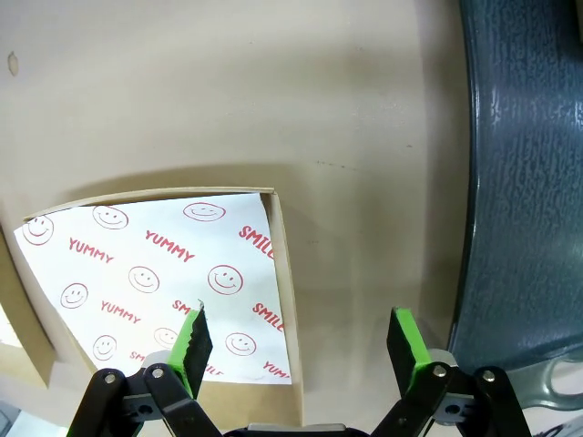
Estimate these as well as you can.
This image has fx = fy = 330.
Q1. distance camera the bare bench at <364, 109>
[meters]
Write "skip" for anything that's not in the picture.
A1. 0.126

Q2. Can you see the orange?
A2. No

Q3. Find an empty box and give the pixel. Write "skip" for anything that's not in the picture.
A3. <138, 264>

Q4. Depth estimate for point <318, 210>, please. [meters]
A4. 0.144

Q5. How far off is point <125, 321> from whoever took this picture (meters)?
A5. 0.172

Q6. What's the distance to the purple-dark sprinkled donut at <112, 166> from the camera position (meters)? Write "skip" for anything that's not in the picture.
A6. skip

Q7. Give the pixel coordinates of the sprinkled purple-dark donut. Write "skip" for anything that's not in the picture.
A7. skip

